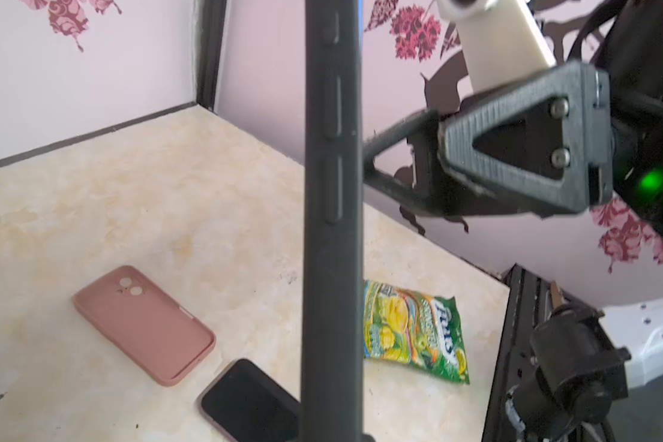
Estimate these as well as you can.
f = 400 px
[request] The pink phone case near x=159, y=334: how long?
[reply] 15.4 centimeters
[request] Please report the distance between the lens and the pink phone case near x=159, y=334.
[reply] 43.6 centimeters
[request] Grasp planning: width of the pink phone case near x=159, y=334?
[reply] 7.5 centimeters
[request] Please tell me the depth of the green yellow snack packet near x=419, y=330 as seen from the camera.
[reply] 51.5 centimeters
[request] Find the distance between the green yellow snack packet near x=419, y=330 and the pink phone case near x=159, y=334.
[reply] 31.1 centimeters
